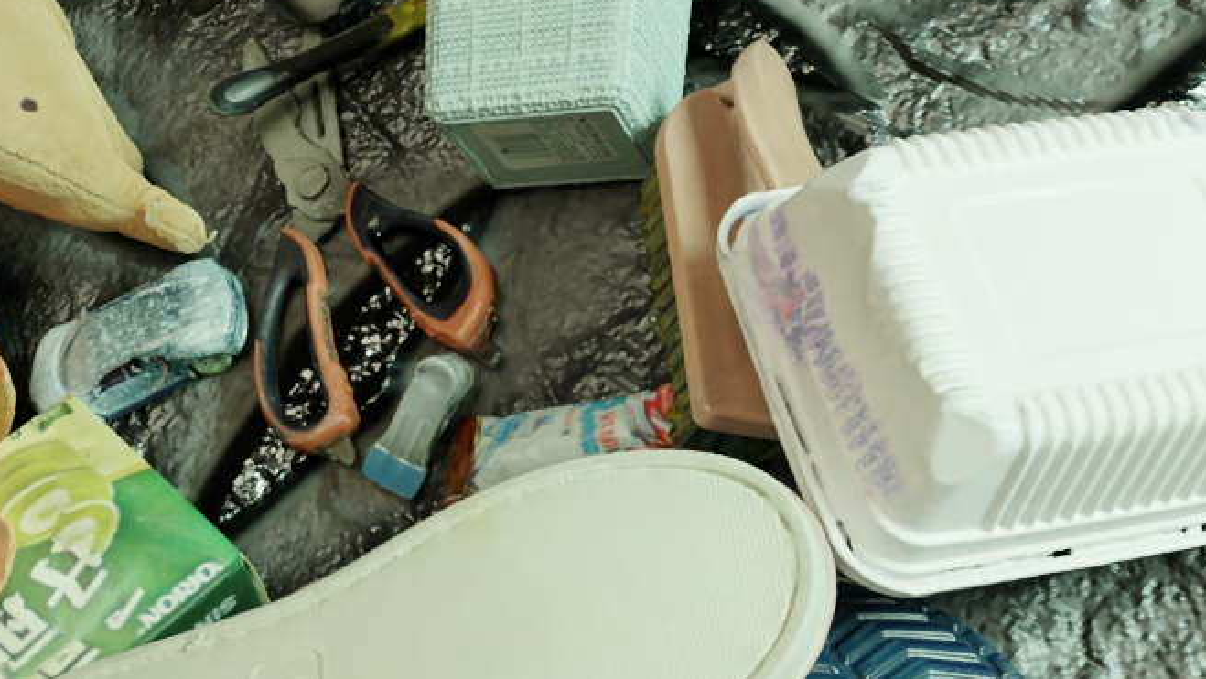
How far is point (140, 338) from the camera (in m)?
0.685
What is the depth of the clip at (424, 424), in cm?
62.9
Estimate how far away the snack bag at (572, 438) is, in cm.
60.0
